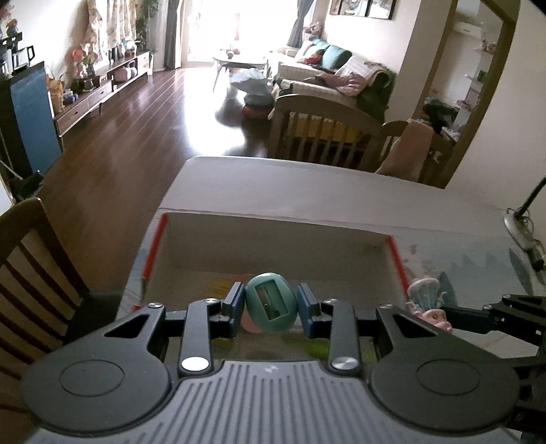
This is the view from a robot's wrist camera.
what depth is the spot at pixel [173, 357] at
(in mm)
256 mm
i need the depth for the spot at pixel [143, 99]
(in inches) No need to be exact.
103 in
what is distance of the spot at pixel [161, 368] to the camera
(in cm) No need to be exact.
5 cm
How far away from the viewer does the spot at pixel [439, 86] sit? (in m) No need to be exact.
3.50 m
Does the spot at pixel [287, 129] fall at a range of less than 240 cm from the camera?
yep
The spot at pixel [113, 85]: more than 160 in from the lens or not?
nope
